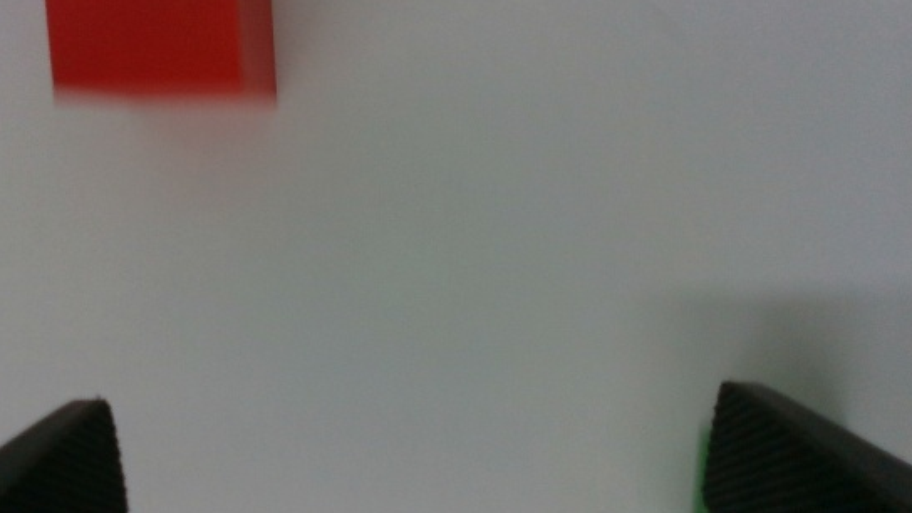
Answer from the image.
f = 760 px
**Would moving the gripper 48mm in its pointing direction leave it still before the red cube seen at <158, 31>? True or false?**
True.

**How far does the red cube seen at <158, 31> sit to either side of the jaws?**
Left 63mm.

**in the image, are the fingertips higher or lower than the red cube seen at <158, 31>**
Lower.

